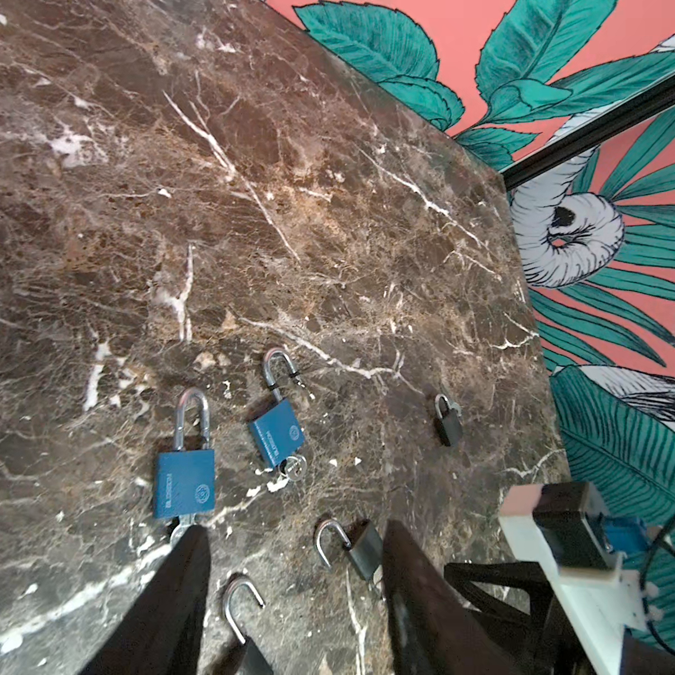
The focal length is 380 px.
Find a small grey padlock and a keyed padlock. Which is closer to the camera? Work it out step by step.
Small grey padlock: at (367, 549), depth ≈ 30.9 cm
Keyed padlock: at (183, 469), depth ≈ 23.2 cm
Compare the depths: 23.2 < 30.9
Closer to the camera: keyed padlock
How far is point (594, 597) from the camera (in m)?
0.195
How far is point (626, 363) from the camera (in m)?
0.608
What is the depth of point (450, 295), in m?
0.502
